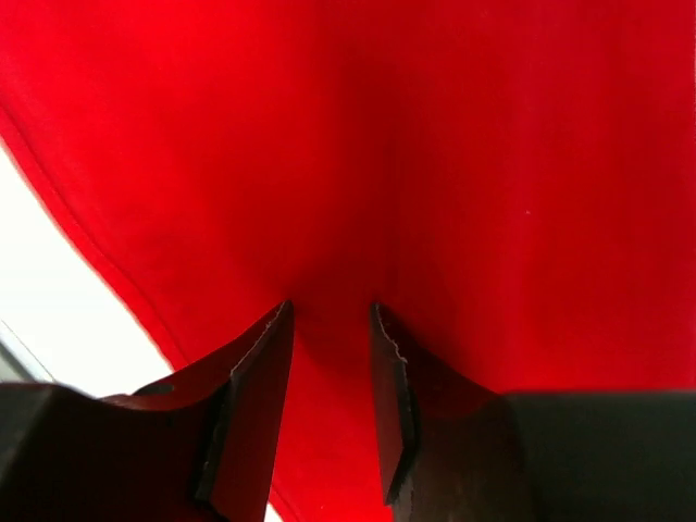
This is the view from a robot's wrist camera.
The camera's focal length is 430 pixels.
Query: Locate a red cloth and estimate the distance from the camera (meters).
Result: <489, 163>, 0.113 m
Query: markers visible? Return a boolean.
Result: False
